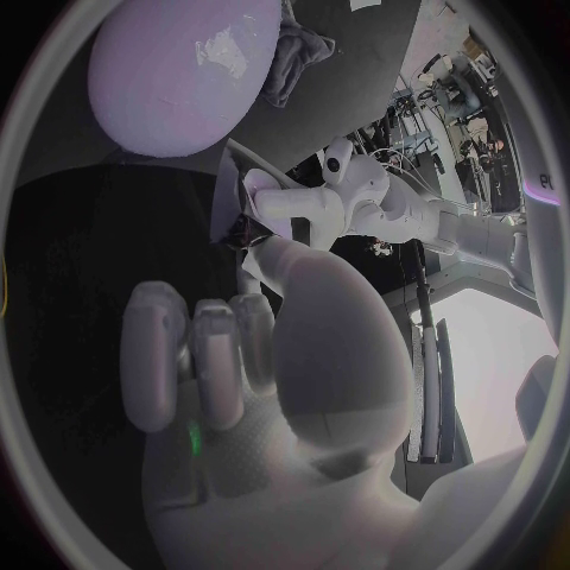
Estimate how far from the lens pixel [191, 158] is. around 29.0 centimeters
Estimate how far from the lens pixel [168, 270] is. around 53.8 centimeters
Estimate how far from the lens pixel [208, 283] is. around 71.6 centimeters
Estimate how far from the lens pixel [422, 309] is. around 46.2 centimeters
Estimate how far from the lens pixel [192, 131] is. around 9.1 centimeters
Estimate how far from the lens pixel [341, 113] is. around 37.9 centimeters
